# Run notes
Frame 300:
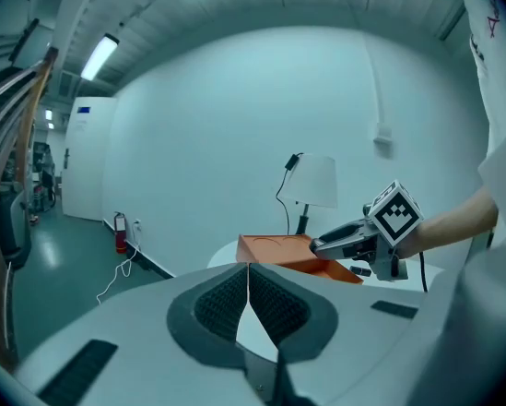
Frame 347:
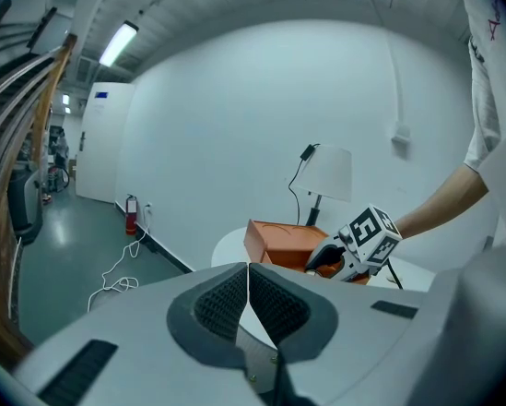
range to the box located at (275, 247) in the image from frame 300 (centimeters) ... 38.3
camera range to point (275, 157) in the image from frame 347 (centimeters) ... 71.6
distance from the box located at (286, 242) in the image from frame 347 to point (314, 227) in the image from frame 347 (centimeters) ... 19.0
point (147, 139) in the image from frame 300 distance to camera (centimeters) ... 102.0
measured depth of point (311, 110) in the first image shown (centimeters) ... 61.8
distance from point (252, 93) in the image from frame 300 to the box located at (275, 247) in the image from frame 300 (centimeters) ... 84.9
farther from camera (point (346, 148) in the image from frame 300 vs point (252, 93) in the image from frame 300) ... point (252, 93) in the image from frame 300
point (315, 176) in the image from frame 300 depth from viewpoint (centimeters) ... 43.0
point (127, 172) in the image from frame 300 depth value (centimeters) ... 116.3
